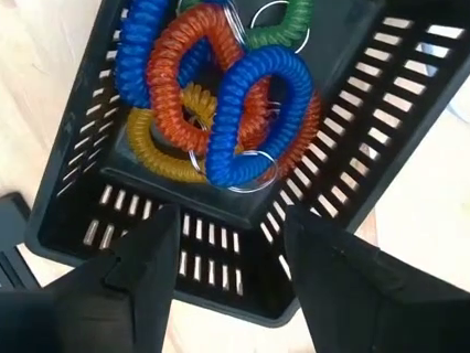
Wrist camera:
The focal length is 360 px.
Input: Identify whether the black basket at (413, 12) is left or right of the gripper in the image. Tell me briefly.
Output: For the black basket at (413, 12), it's right.
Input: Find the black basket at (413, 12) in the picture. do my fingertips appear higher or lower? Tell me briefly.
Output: In the picture, the fingertips appear lower than the black basket at (413, 12).
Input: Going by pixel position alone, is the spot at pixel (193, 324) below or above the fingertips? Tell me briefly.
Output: The spot at pixel (193, 324) appears below the fingertips in the picture.
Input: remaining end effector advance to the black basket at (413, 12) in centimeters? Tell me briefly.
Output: 5.1 centimeters or so.
